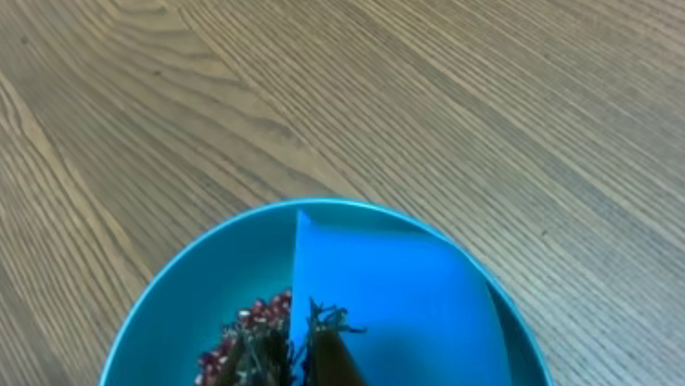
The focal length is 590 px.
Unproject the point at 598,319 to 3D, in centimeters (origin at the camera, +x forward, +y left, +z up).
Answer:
(30.6, -12.5, -6.1)

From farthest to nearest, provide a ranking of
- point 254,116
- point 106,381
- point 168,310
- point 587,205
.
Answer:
point 254,116, point 587,205, point 168,310, point 106,381

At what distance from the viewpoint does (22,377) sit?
0.344m

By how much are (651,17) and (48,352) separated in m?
0.408

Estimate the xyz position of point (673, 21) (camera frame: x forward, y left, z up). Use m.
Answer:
(0.352, -0.195, 0.102)

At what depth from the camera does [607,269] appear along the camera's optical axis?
312 millimetres

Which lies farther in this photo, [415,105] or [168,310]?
[415,105]

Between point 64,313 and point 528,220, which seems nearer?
point 528,220

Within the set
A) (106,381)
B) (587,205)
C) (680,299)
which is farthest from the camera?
(587,205)

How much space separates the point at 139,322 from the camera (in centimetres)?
23.9

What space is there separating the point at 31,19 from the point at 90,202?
177 millimetres

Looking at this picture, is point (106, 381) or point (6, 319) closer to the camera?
point (106, 381)

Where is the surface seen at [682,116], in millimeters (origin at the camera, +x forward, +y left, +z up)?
(332, -185, 43)

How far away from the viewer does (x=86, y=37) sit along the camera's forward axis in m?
0.424

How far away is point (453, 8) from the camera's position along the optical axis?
1.246 ft

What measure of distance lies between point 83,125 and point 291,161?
15.5 centimetres

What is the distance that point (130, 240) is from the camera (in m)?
0.361

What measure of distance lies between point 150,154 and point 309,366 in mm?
324

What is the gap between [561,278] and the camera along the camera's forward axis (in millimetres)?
314

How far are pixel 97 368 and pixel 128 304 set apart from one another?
0.038 metres

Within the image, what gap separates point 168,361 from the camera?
0.259 m

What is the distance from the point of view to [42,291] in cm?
36.0
